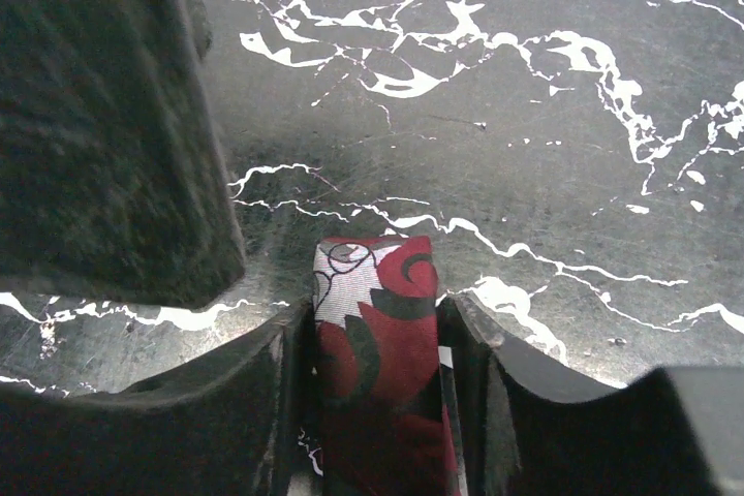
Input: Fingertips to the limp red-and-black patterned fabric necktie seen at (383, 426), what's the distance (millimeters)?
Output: About 48mm.
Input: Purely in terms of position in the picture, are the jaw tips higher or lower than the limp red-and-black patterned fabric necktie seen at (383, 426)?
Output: Higher.
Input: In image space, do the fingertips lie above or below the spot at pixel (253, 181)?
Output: Below.
